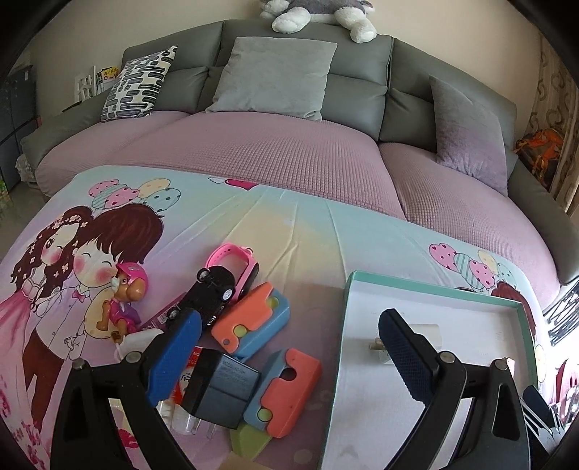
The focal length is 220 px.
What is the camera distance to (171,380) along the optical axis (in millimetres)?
69

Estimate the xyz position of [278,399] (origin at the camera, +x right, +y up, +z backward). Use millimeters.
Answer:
(-7, -107, -131)

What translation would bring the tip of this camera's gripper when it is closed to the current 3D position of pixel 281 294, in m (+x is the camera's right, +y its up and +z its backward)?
(-0.006, -0.004, -0.059)

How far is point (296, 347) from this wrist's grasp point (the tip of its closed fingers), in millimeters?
66

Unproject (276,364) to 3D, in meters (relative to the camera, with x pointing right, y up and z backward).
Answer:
(-0.009, -0.086, -0.150)

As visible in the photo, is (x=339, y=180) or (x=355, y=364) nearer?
(x=355, y=364)

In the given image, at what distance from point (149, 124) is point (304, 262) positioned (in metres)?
0.82

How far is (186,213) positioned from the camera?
0.879 feet

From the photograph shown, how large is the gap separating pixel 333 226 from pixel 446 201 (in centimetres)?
32.7

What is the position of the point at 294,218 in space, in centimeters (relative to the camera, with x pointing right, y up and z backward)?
(0.8, 4.0, -28.3)

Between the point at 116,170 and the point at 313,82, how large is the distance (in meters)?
0.64

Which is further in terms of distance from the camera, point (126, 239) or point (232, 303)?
point (126, 239)

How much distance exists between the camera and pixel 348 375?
15.8 cm

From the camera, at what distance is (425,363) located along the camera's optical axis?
6.3 cm

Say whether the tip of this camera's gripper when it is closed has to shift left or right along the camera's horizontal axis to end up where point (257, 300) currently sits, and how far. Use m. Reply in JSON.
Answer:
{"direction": "left", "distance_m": 0.026}

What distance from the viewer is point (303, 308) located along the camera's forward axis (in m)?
0.20

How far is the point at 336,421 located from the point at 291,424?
0.123 feet

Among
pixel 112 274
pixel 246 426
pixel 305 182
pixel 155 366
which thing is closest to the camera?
pixel 155 366

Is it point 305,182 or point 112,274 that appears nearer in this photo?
point 112,274

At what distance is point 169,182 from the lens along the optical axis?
316 millimetres

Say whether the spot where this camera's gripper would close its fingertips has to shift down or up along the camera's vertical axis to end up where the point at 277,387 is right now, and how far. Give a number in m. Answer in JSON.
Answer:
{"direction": "down", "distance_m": 0.065}

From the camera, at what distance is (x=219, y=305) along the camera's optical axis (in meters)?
0.17

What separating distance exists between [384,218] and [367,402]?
0.850 ft

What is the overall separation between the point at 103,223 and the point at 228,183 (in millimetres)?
207

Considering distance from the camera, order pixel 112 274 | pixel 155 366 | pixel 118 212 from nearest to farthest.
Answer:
pixel 155 366, pixel 112 274, pixel 118 212

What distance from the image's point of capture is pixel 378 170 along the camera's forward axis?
465 mm

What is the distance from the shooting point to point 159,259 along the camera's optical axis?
215 mm
